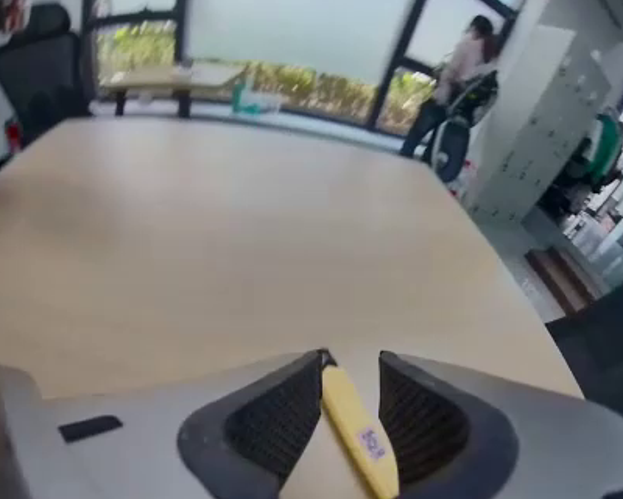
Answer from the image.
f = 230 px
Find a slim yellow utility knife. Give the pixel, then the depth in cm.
<365, 435>, 18 cm
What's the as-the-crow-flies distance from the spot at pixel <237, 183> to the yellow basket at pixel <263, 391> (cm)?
not in view
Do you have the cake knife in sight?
no
